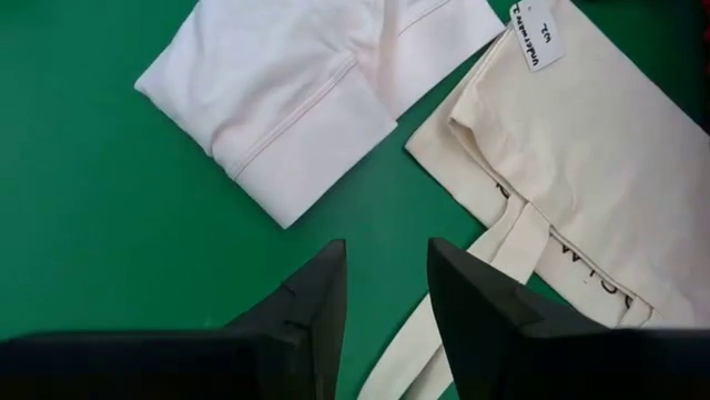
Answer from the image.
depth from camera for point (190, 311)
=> Estimated at 20.9 cm.
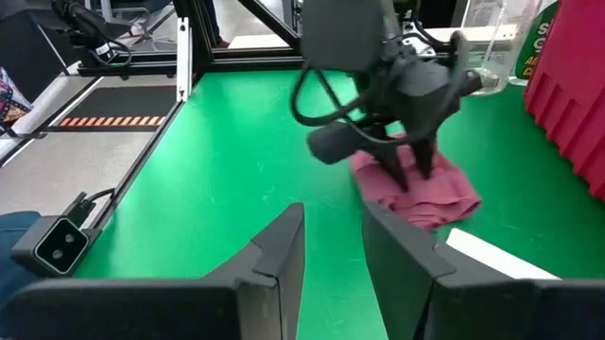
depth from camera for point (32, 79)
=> Estimated at 223.1 cm.
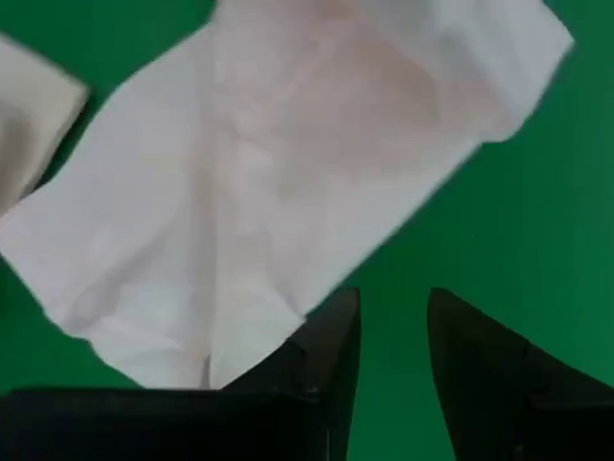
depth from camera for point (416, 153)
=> Estimated at 17.2 cm.
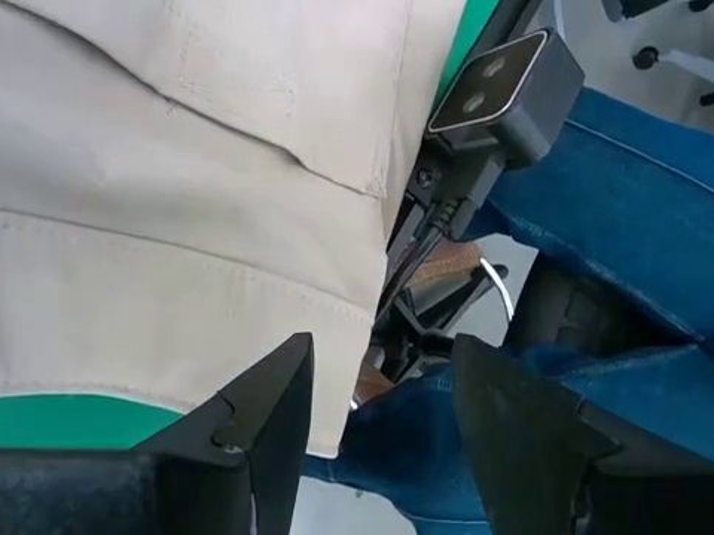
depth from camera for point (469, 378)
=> Estimated at 9.3 cm.
